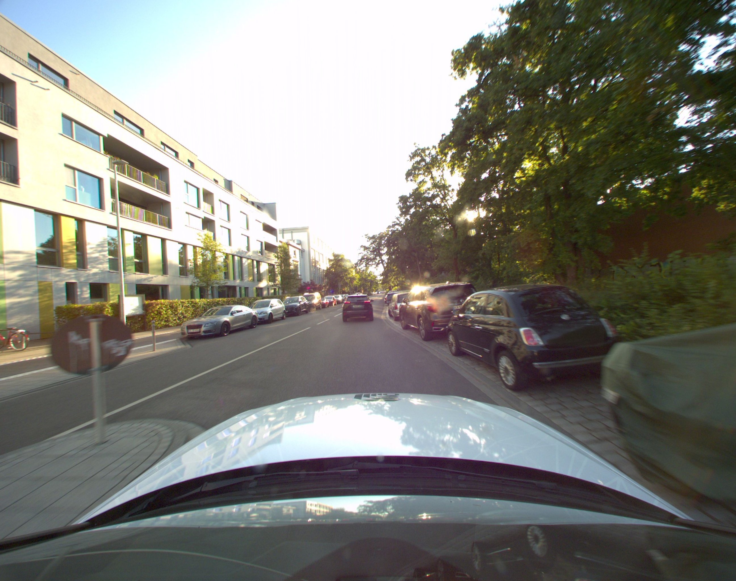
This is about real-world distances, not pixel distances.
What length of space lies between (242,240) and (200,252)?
12.6 meters

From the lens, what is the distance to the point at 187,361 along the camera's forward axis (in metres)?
7.26

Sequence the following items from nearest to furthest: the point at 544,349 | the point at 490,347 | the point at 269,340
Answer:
the point at 544,349
the point at 490,347
the point at 269,340

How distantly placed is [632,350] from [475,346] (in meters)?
3.01

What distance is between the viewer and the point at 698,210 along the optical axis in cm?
1936

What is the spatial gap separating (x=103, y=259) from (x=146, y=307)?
17.1 feet

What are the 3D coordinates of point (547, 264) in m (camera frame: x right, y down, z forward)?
(6.08, -0.83, 9.62)

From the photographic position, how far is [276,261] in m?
45.2

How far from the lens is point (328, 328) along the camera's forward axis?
12934mm

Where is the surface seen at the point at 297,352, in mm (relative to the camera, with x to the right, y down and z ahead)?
(-2039, 1685, 7425)

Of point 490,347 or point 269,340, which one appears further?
point 269,340

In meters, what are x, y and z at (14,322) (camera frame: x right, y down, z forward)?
(-17.11, 1.56, 13.14)

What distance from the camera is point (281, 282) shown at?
135ft

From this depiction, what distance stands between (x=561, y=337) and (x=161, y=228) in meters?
27.4

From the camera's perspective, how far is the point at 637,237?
952 inches

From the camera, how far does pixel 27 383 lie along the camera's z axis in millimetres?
6152

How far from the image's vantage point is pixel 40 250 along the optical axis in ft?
47.5

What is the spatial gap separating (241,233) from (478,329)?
35.3 m

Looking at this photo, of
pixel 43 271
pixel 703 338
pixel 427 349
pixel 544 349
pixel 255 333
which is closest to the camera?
pixel 703 338

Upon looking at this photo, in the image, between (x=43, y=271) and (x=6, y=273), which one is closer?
(x=6, y=273)

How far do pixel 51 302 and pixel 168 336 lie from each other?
7.85 metres

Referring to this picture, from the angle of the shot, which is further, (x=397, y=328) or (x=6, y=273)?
(x=6, y=273)

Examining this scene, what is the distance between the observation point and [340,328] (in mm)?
12472
